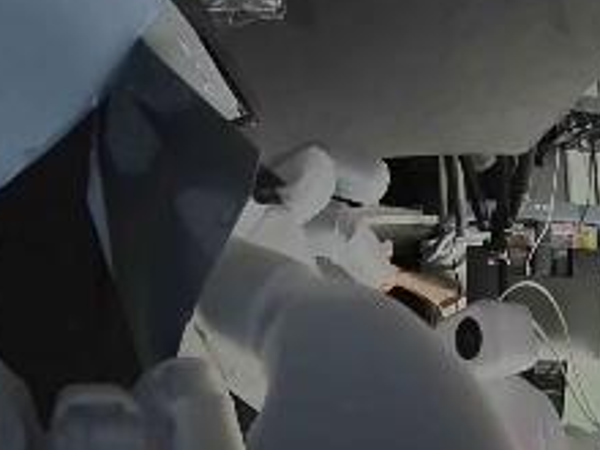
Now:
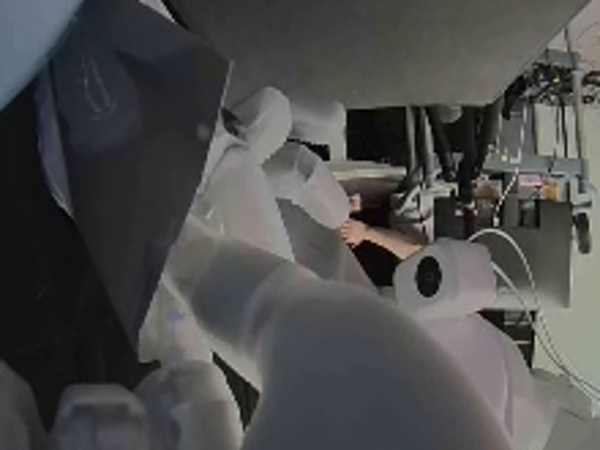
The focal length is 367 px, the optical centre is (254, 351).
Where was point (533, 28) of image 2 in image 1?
[568, 77]
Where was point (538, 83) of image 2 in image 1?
[570, 129]
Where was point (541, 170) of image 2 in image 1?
[573, 218]
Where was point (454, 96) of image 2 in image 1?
[488, 145]
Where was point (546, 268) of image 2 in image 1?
[579, 318]
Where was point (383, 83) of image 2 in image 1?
[418, 131]
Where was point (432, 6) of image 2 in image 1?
[468, 56]
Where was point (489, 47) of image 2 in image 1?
[524, 97]
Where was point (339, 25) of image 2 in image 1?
[377, 75]
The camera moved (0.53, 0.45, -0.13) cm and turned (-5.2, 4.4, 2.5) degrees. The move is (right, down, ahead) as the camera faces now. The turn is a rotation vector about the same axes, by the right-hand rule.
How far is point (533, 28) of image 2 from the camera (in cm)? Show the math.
In image 1: (568, 77)
Lens distortion: too large to triangulate
Depth ≈ 27.7 cm
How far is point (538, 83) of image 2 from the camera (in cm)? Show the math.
In image 1: (570, 129)
Lens distortion: too large to triangulate
Depth ≈ 102.3 cm
